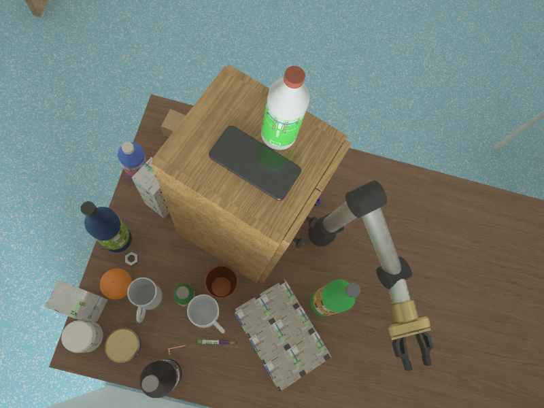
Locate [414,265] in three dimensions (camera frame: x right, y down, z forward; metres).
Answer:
(0.417, 0.180, 1.332)

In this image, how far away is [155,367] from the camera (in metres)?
0.978

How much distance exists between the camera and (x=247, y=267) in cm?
113.3

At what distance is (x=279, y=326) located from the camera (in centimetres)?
120.4

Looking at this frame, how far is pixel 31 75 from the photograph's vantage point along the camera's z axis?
2315mm

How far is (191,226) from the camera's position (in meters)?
1.087

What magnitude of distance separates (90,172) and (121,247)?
1.129 meters

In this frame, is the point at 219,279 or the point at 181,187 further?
the point at 219,279

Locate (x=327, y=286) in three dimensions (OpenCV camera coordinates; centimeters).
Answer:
(13.3, 19.9, 109.7)

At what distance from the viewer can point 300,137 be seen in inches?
33.09

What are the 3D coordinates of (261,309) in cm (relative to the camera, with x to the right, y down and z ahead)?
(-2.8, 28.0, 121.3)

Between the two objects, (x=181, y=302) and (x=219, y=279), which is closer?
(x=181, y=302)

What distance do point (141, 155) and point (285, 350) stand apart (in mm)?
644

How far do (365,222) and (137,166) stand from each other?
2.105 feet

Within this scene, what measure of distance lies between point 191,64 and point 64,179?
2.885 feet

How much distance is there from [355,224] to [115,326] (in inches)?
28.56

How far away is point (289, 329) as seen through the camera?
1205 millimetres

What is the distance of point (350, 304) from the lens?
3.508 ft

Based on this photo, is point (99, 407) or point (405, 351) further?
point (99, 407)

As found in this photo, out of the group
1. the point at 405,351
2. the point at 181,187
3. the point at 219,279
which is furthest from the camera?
the point at 219,279

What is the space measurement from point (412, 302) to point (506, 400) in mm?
461

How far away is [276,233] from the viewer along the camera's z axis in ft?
2.563

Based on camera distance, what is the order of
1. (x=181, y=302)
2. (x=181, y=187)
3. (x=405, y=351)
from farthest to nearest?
(x=181, y=302)
(x=405, y=351)
(x=181, y=187)
